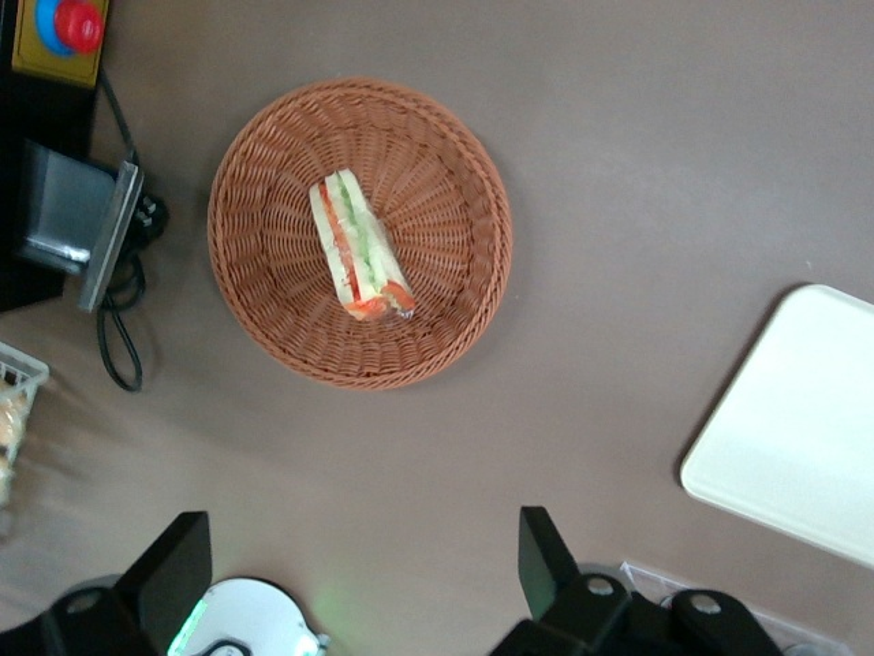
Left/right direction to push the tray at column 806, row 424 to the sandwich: left.
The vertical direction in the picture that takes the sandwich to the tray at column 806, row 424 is down.
